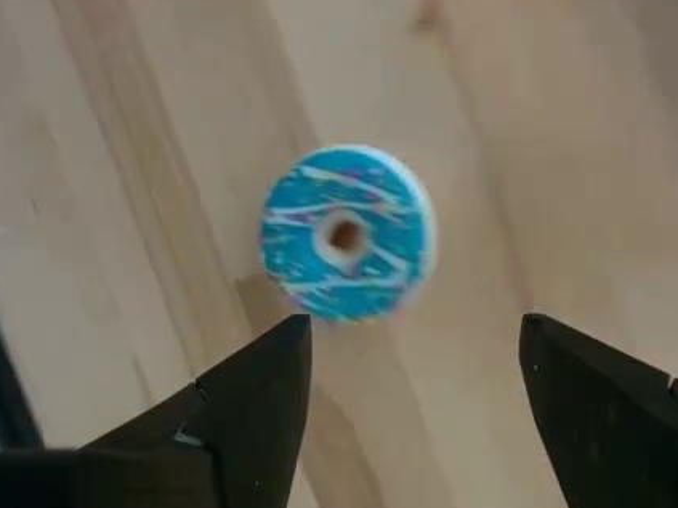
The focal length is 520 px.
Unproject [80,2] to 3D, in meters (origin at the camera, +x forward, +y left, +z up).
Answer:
(0.171, 0.081, 0.080)

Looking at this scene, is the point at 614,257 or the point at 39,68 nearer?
the point at 614,257

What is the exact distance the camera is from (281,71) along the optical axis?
15.5 cm

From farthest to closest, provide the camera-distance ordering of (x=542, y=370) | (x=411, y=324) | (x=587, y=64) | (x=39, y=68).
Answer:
(x=39, y=68) > (x=411, y=324) > (x=587, y=64) > (x=542, y=370)

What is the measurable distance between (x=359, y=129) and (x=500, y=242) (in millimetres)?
52

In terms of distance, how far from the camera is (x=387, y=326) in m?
0.16

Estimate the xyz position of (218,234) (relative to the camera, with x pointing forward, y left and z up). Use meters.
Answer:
(0.168, 0.037, 0.006)

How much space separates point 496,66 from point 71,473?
0.14 meters

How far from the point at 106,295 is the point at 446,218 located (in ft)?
0.39

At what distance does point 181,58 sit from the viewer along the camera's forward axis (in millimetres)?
164

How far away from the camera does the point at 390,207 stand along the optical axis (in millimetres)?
132

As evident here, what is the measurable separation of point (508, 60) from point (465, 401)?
9.8cm

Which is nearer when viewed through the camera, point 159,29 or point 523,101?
point 523,101

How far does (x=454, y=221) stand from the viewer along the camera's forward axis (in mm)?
147

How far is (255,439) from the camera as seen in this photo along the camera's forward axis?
0.07 meters

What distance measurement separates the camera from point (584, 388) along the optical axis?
79 mm

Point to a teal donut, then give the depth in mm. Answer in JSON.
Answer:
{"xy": [347, 255], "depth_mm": 137}

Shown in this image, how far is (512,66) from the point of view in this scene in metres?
0.14
